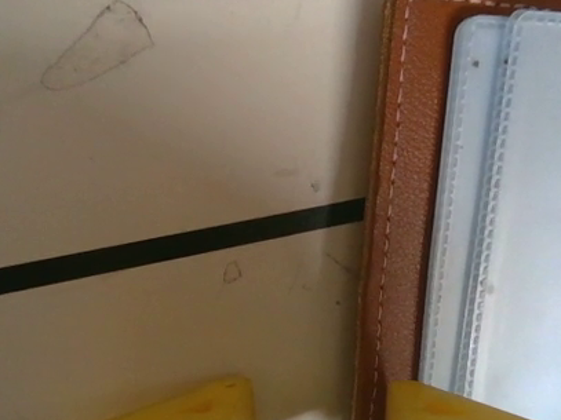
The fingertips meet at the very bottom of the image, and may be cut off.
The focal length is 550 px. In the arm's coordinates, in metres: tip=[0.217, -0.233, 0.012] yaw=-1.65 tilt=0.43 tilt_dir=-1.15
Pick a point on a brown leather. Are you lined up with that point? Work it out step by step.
Brown leather: pixel (429, 3)
Spot straight below the gripper: (310, 391)
Offset right in the image ≈ 0.015 m
Offset up in the image ≈ 0.065 m
Image right, in the arm's axes = (cos(yaw), sin(yaw)) = (cos(-1.65), sin(-1.65)) = (-0.079, -0.997)
Image up, in the arm's axes = (-sin(yaw), cos(yaw)) = (0.997, -0.079)
Move = offset right · image right + offset up · image up = 0.015 · (-0.079, -0.997) + 0.065 · (0.997, -0.079) = (0.064, -0.020) m
Target = tip + move = (0.217, -0.233) + (0.064, -0.020) = (0.281, -0.253) m
Distance to move = √(0.064² + (-0.020)²) = 0.067 m
Lined up (within 0.02 m)? 0.067 ≥ 0.02, so no
